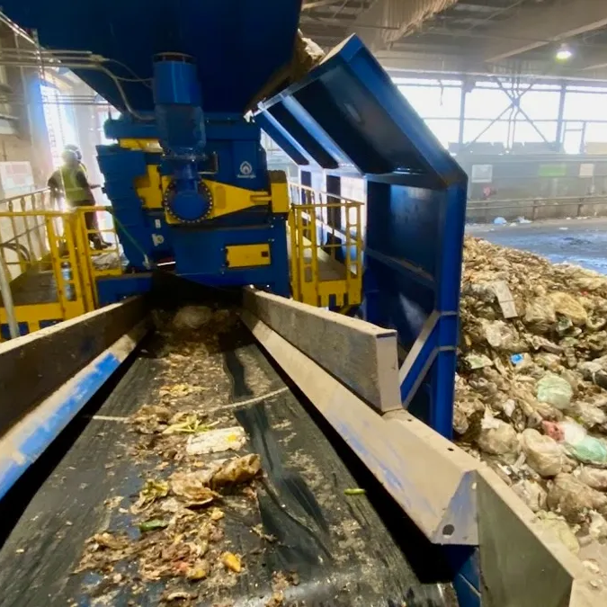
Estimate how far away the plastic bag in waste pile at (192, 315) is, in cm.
347.1
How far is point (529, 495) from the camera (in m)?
3.299
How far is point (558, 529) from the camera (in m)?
2.996
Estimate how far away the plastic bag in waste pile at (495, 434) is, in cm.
377.7
